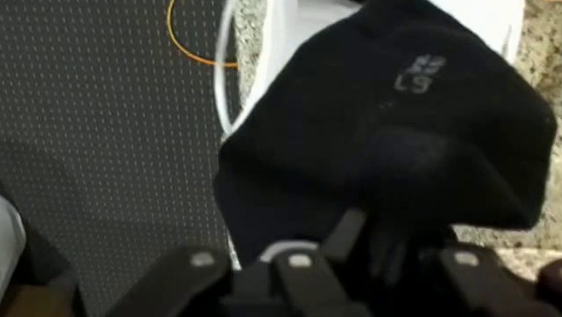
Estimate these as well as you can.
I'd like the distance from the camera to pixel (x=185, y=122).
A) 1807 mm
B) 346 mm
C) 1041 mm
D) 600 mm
A)
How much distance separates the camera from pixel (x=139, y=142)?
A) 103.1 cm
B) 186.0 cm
B)
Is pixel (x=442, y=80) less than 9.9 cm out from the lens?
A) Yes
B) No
B)
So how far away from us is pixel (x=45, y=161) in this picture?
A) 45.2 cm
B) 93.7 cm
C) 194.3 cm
C)
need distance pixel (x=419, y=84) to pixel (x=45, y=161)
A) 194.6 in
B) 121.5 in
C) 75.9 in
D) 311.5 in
C)
